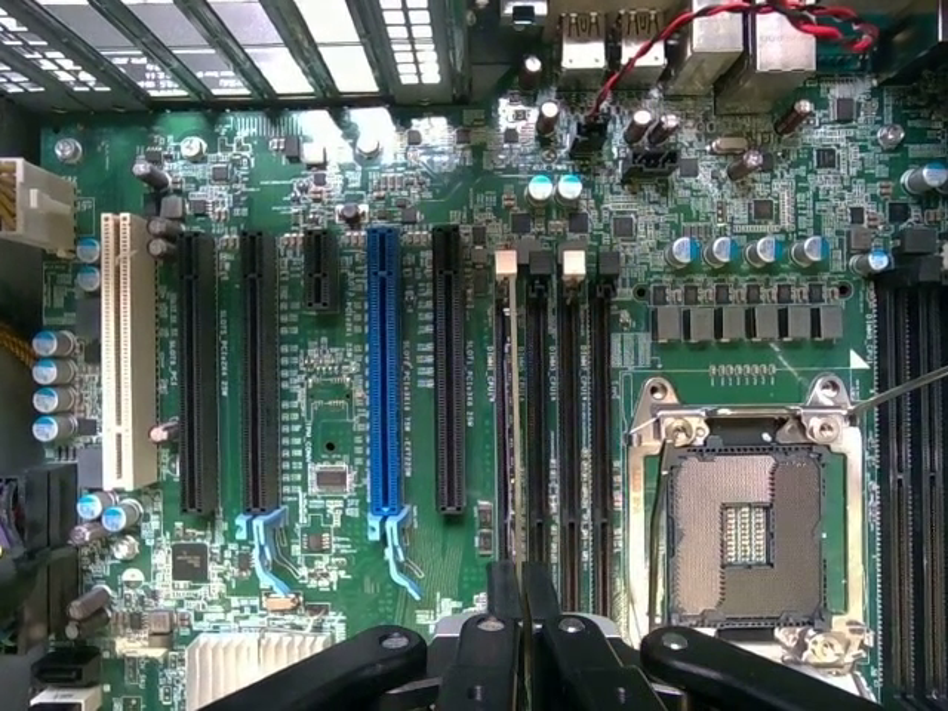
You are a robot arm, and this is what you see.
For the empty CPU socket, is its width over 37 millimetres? yes
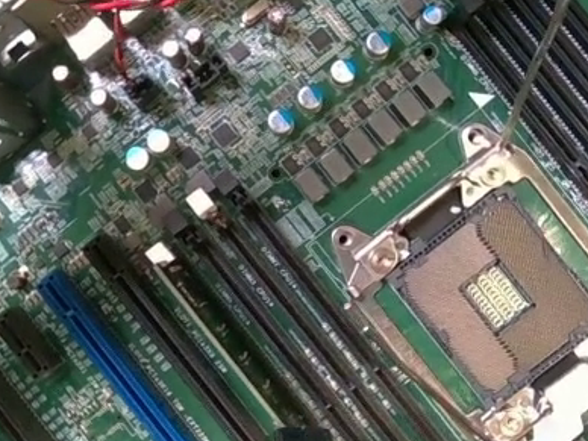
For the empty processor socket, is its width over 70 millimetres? no
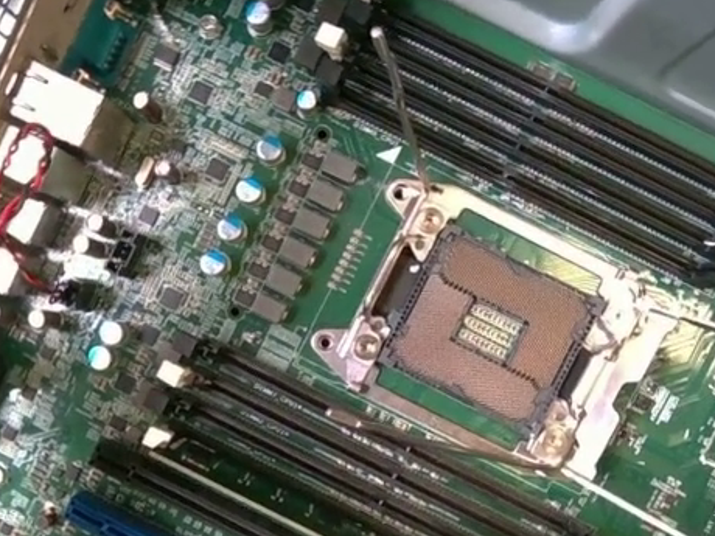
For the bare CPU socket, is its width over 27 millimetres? yes
